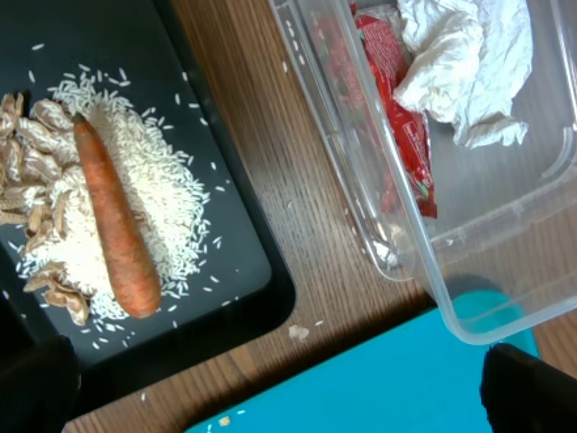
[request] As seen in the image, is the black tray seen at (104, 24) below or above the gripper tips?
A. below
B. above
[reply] B
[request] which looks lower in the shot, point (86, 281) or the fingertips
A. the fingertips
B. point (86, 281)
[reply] A
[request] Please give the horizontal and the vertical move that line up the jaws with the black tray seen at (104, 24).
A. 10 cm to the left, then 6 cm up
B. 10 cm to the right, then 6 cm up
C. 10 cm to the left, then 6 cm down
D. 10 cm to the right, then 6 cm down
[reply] A
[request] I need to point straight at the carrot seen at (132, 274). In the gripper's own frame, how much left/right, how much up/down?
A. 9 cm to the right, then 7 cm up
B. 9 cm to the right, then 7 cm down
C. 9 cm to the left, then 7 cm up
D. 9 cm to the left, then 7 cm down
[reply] D
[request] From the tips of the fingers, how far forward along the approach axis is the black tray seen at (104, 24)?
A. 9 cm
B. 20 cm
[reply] B
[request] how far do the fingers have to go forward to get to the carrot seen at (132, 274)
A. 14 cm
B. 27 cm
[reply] A
